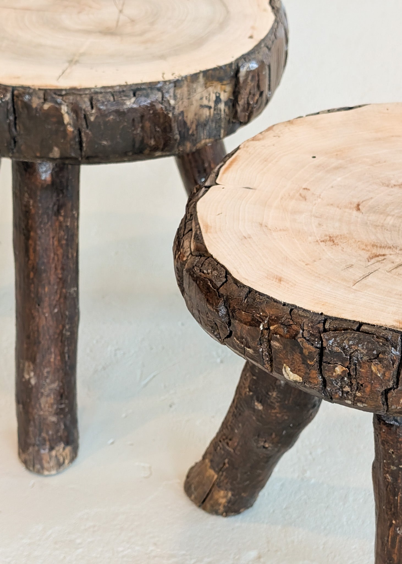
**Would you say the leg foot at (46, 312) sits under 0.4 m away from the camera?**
No.

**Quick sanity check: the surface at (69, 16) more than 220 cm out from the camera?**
No.

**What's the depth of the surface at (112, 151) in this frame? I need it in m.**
0.82 m.

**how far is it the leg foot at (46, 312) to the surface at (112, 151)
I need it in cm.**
16 cm.

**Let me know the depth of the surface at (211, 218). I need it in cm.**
73 cm.

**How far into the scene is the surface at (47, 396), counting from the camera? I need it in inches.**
37 in.

